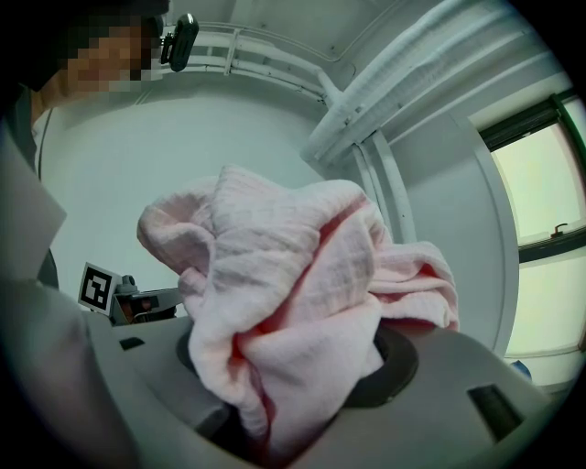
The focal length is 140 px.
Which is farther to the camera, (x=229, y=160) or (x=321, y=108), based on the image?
(x=321, y=108)

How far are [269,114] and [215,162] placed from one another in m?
0.786

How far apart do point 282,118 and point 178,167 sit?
3.445 feet

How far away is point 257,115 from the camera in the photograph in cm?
102.2

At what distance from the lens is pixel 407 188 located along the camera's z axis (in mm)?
821

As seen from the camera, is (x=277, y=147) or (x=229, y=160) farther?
(x=277, y=147)

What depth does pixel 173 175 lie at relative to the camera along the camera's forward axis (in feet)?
2.206

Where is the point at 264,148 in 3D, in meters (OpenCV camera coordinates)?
(-0.240, -0.673, 0.982)

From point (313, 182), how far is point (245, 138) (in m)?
0.655

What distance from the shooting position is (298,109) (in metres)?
1.271

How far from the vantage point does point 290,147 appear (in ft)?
3.586

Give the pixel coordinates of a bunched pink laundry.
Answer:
[293,257]

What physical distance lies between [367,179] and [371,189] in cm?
8.6

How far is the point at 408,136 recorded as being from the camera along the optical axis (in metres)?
0.734

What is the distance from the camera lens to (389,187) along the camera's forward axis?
85.2 cm

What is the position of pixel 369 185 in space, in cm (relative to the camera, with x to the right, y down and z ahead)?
(55.2, -35.7, 91.9)

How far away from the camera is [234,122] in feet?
3.002
